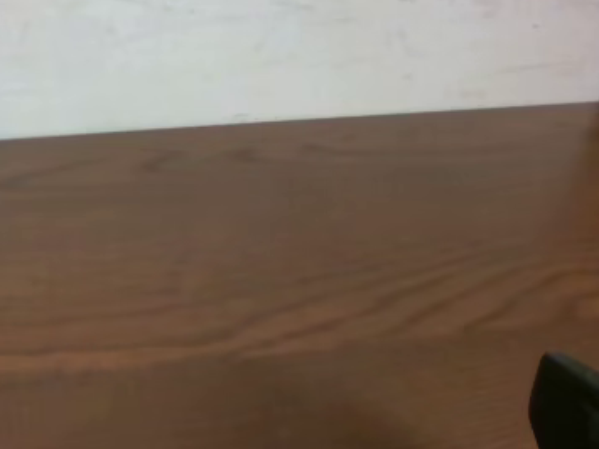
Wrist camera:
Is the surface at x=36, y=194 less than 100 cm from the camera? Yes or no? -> yes
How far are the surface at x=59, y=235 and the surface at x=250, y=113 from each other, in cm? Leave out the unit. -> 26.1
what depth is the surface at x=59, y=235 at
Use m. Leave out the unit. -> 0.406
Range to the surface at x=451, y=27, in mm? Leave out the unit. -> 594
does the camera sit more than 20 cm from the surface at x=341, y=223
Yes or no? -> yes
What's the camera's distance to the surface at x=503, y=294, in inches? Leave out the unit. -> 14.5
